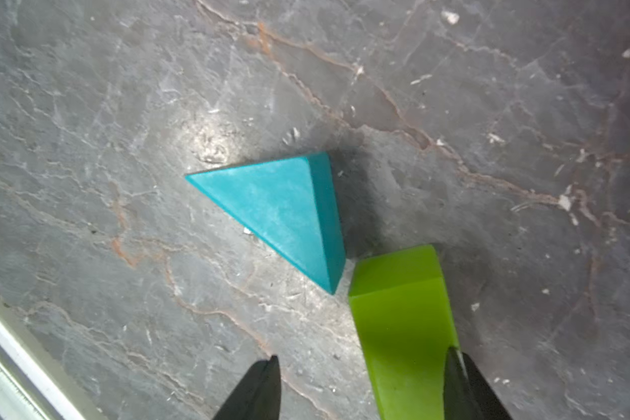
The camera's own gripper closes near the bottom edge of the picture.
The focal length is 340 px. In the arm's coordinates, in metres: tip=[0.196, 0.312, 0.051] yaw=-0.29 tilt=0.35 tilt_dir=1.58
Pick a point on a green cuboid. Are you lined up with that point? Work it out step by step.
Green cuboid: pixel (402, 353)
Spot straight below the gripper: (371, 368)
Error right in the image ≈ 0.010 m
Error up in the image ≈ 0.005 m
Image right, in the arm's axes = (cos(yaw), sin(yaw)) = (cos(-0.29), sin(-0.29)) = (0.958, -0.286)
Image up, in the arm's axes = (-sin(yaw), cos(yaw)) = (0.286, 0.958)
Move = error right × image right + error up × image up = 0.010 × (0.958, -0.286) + 0.005 × (0.286, 0.958) = (0.011, 0.002) m
Goal = tip + move = (0.196, 0.312) + (0.011, 0.002) = (0.207, 0.314) m
Distance to move = √(0.011² + 0.002²) = 0.011 m
Lined up (within 0.02 m)? 0.011 < 0.02, so yes
